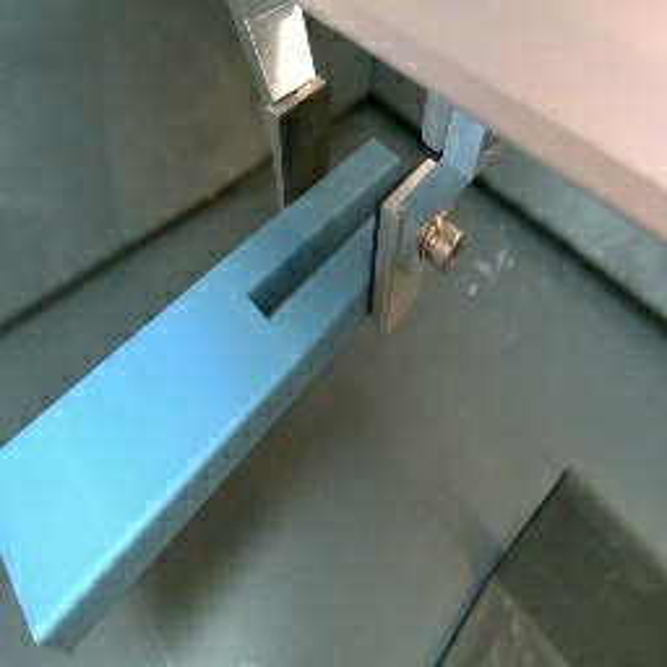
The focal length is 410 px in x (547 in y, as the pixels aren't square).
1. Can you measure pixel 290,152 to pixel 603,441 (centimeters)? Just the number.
17.2
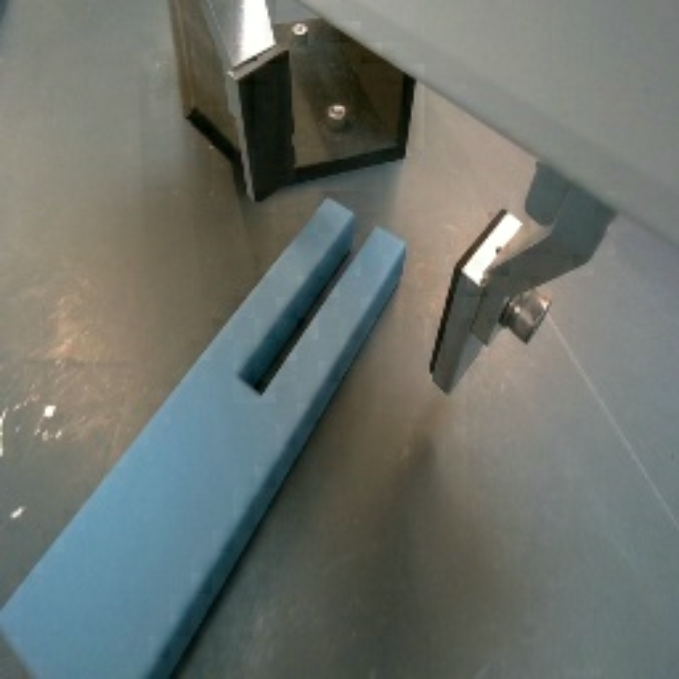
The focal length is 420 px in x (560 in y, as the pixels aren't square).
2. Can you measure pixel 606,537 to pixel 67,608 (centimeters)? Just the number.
15.6
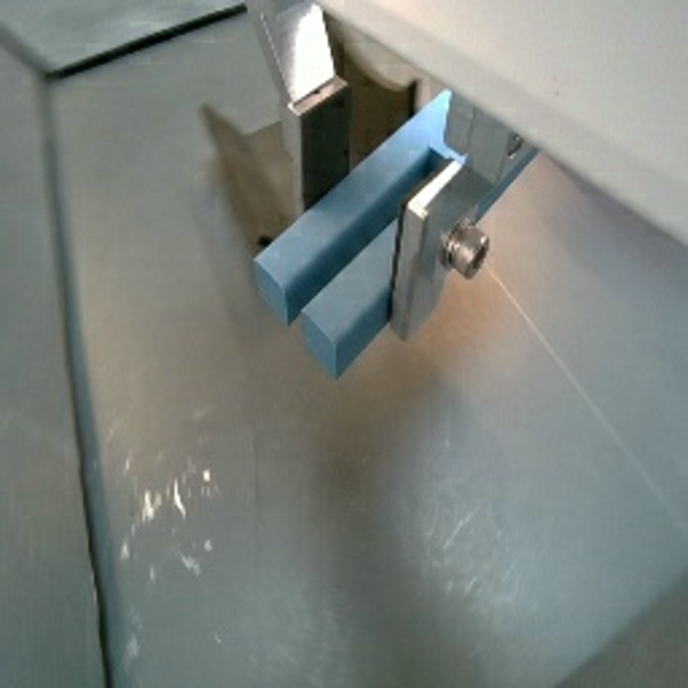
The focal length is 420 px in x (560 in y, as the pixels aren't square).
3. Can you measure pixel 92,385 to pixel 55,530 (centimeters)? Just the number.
7.5
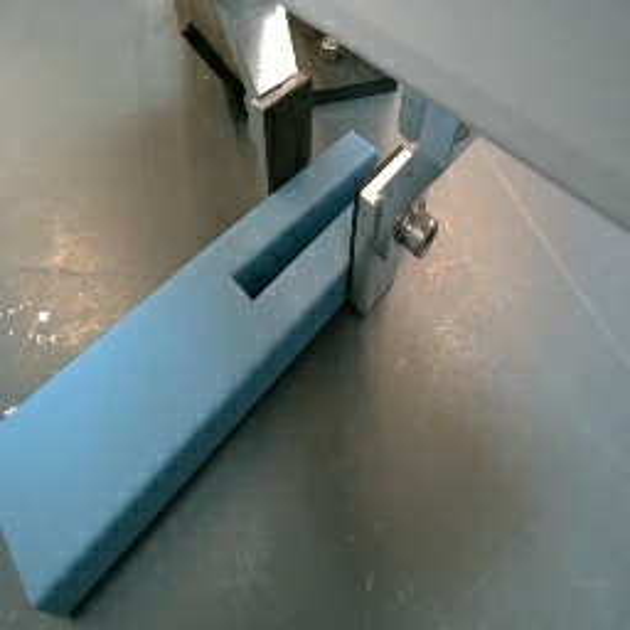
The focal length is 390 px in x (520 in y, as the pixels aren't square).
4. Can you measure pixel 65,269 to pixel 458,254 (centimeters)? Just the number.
15.3
